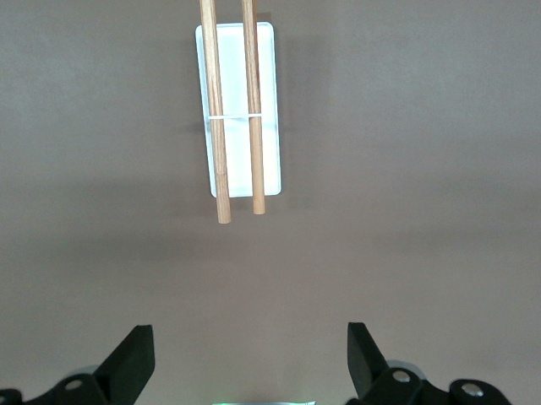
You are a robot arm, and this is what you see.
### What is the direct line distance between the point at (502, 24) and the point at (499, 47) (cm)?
2.9

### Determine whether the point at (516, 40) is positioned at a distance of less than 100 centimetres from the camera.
yes

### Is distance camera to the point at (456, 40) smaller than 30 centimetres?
no

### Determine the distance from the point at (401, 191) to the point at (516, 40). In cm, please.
26.2

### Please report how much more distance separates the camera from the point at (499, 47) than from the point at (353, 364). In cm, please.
32.6

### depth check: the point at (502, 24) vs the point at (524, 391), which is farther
point at (524, 391)

